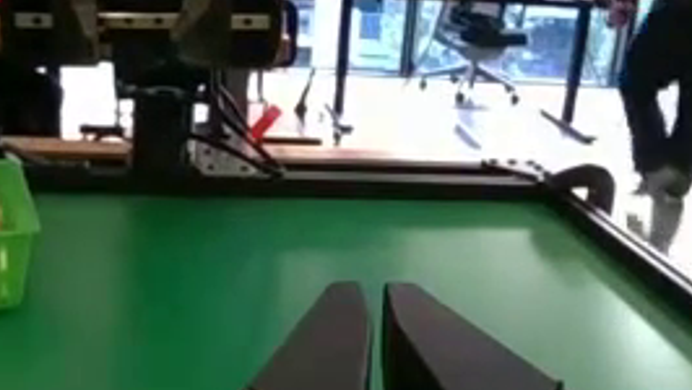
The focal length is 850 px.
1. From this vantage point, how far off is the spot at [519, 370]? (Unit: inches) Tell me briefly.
Seen from the camera, the spot at [519, 370] lies at a depth of 3in.
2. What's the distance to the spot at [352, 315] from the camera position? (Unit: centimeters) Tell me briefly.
The estimated depth of the spot at [352, 315] from the camera is 9cm.
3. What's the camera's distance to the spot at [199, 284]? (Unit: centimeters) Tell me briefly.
The camera sees the spot at [199, 284] at a depth of 55cm.
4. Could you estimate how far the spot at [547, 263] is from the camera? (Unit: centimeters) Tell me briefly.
Relative to the camera, the spot at [547, 263] sits at a depth of 64cm.
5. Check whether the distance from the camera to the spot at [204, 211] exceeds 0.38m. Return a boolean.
true
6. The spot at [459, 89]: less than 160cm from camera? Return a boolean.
false
